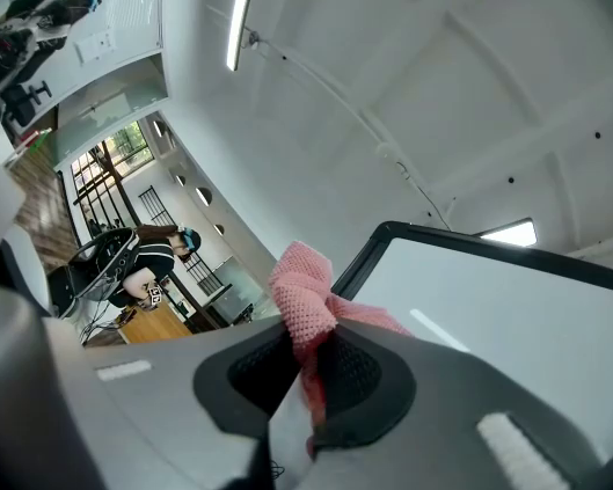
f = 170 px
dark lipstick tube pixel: dark lipstick tube not visible
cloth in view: yes
